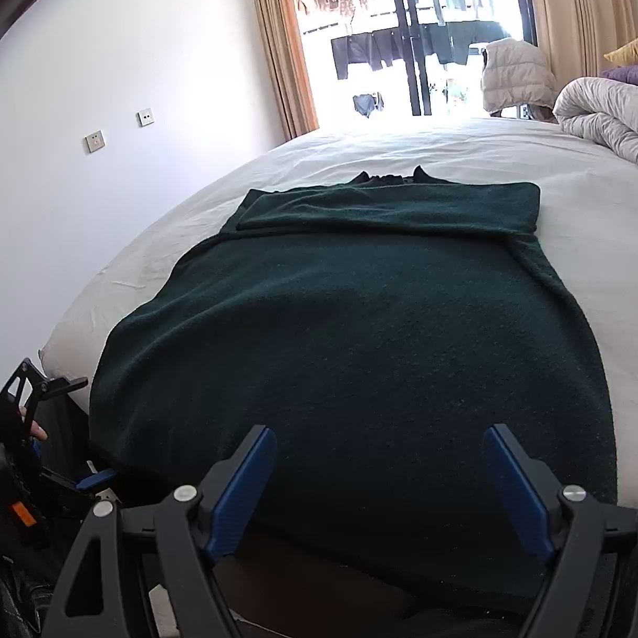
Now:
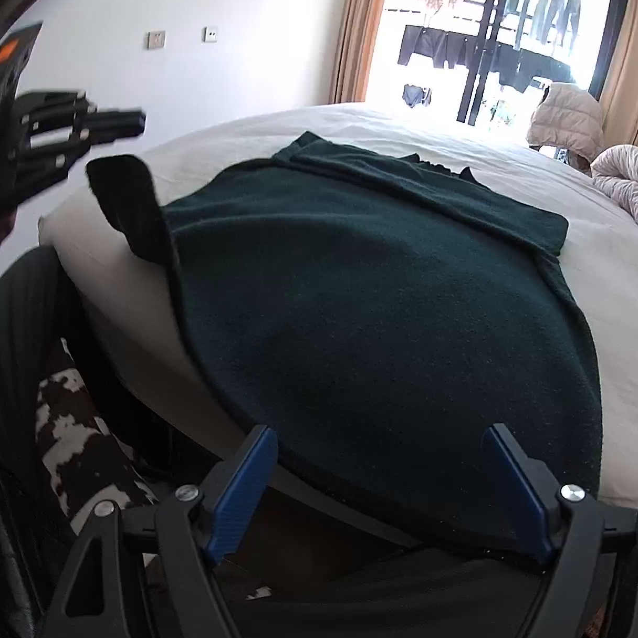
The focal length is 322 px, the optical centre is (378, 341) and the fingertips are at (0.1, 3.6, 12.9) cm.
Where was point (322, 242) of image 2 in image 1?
[266, 319]
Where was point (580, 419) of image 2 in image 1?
[581, 442]
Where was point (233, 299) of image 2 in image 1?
[197, 406]
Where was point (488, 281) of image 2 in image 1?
[451, 300]
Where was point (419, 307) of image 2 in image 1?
[372, 363]
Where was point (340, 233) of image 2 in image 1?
[282, 304]
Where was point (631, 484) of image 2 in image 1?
out of view
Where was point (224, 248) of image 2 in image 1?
[182, 353]
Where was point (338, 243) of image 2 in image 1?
[281, 317]
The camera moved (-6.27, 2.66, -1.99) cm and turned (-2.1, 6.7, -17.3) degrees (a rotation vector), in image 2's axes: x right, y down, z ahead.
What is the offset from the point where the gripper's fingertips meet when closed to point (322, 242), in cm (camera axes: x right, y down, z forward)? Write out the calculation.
Match in image 1: (266, 319)
Lens distortion: small
Without the rotation = (266, 319) rotated by (2.1, -6.7, 17.3) degrees = (236, 266)
Parallax in x = 236 - 322 = -86 px
Pixels from centre = 236 - 378 = -142 px
Depth = (focal length * move right - pixels from centre * move ahead) / parallax = (322 * (-6.27) - (-142) * (-1.99)) / (-86) = (-2018.94 - 282.58) / (-86) = -2301.52 / (-86) = 26.8 cm
Right of the camera ≈ -4.9 cm
Down from the camera ≈ -8.6 cm
From the fingertips = (right, down, depth) - fingertips = (-4.9, -8.6, 26.8) - (0.1, 3.6, 12.9) = (-5.0, -12.2, 13.9) cm
Between the fingers? no
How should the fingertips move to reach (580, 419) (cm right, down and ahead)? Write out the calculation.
Match in image 1: (581, 442)
Lens distortion: too large to triangulate
Depth by eye ≈ 18.8 cm
Right of the camera ≈ 14.1 cm
Down from the camera ≈ 5.5 cm
From the fingertips = (right, down, depth) - fingertips = (14.1, 5.5, 18.8) - (0.1, 3.6, 12.9) = (14.0, 1.9, 5.9) cm
Between the fingers? no
